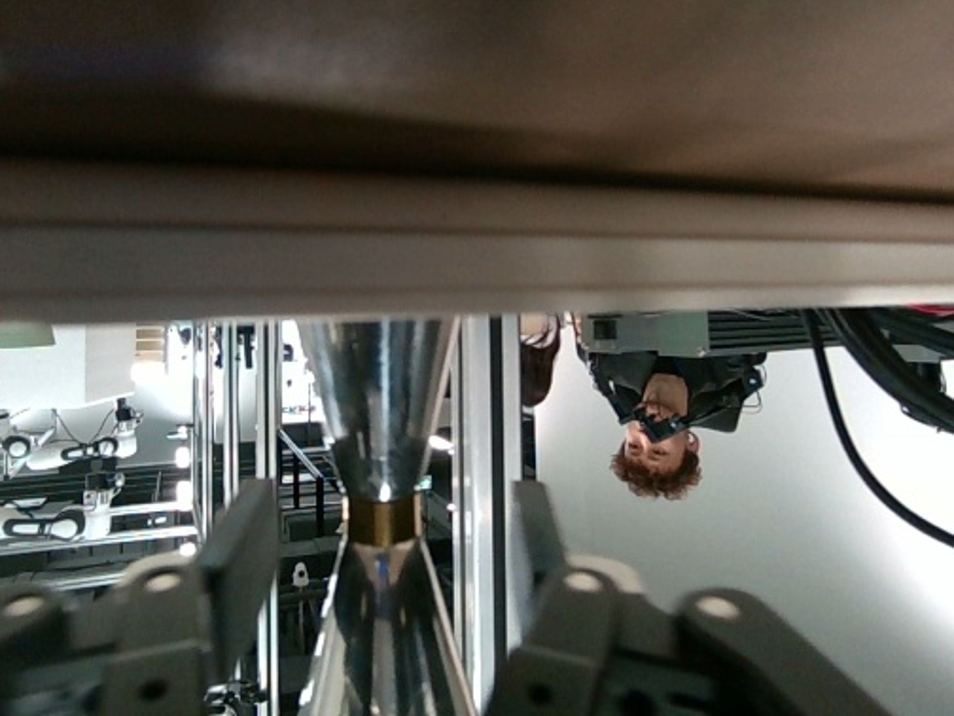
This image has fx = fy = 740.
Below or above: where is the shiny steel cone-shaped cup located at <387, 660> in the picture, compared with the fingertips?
below
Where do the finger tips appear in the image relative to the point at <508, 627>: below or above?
above
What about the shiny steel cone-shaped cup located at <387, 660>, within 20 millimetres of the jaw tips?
nope
